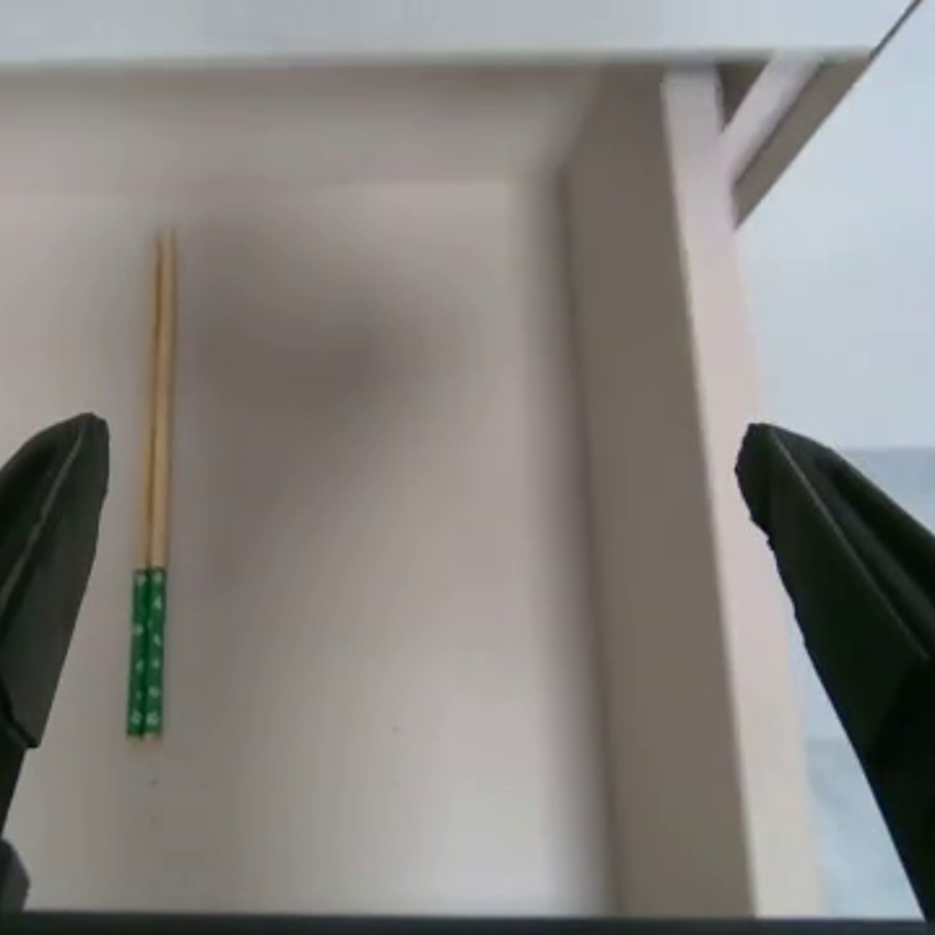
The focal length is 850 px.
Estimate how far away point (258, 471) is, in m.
0.401
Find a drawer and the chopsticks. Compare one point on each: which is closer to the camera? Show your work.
Drawer: at (658, 520), depth ~ 30.2 cm
Chopsticks: at (157, 494), depth ~ 39.5 cm
Depths: 30.2 < 39.5
Closer: drawer
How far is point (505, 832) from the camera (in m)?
0.366
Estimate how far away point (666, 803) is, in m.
0.303
